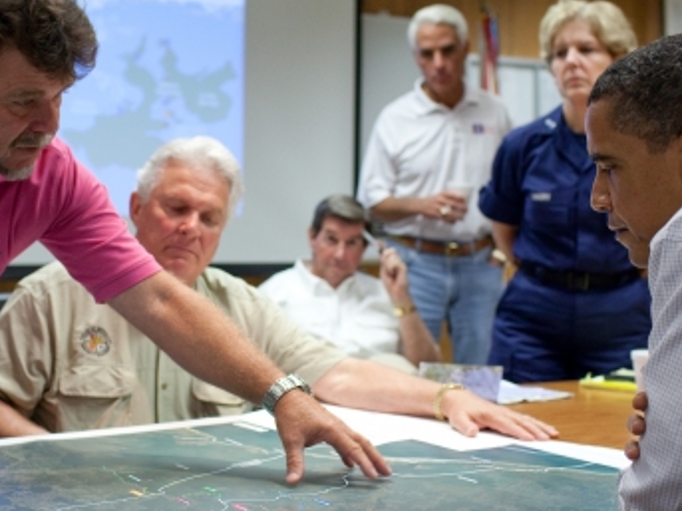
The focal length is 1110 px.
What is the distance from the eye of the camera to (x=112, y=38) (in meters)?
4.89

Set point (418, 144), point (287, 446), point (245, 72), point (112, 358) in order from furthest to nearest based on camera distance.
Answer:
point (245, 72) > point (418, 144) > point (112, 358) > point (287, 446)

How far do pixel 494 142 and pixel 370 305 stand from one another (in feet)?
4.20

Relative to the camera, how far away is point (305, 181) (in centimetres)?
551

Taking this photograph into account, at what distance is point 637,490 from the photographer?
1.27 m

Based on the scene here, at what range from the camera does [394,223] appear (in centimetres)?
431

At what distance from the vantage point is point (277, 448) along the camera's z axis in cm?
176

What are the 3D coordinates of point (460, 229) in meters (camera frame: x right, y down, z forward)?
(0.45, -0.10, 4.23)

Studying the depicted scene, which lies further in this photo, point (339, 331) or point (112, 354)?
point (339, 331)

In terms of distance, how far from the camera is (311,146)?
18.1 feet

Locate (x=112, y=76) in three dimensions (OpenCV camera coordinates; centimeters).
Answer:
(-102, -80, 491)

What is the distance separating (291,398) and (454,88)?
283 centimetres

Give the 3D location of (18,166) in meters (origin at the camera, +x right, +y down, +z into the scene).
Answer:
(-0.47, -0.13, 1.60)

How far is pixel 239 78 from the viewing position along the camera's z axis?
17.3ft

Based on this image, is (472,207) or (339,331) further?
(472,207)

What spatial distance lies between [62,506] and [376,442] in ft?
1.98

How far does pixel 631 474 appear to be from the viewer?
131 centimetres

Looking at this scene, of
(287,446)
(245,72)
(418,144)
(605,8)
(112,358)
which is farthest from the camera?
(245,72)

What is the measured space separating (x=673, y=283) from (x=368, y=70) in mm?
4594

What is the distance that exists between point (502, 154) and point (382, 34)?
276cm

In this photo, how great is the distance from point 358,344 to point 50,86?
190 cm

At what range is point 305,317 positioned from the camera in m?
3.34

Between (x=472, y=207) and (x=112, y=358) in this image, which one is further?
(x=472, y=207)
